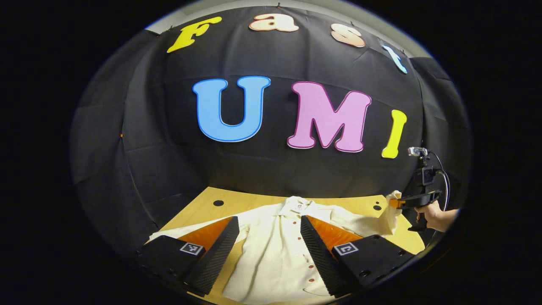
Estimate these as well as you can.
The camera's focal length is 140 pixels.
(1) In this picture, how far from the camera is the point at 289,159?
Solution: 582 mm
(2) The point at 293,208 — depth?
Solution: 579 mm
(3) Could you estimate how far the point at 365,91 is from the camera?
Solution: 405 mm
